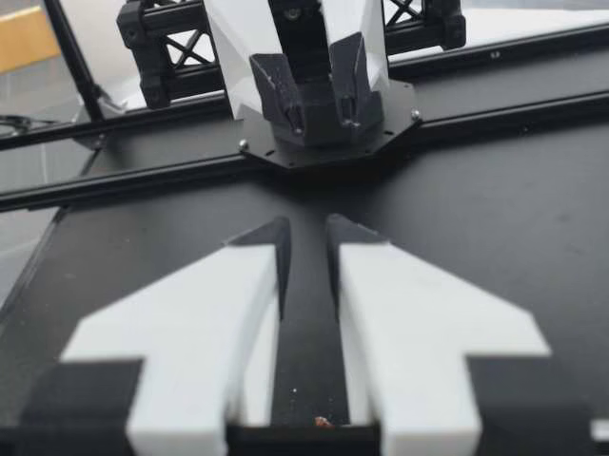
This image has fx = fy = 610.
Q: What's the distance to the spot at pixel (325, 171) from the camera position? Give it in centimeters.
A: ~63.8 centimeters
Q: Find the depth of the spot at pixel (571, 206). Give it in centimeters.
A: ~50.6 centimeters
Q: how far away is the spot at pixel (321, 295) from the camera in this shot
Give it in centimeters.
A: ~48.1 centimeters
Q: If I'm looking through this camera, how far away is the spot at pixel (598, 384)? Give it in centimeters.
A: ~36.7 centimeters
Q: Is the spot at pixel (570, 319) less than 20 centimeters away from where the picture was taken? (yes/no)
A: No
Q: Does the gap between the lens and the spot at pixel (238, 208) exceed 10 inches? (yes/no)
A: Yes
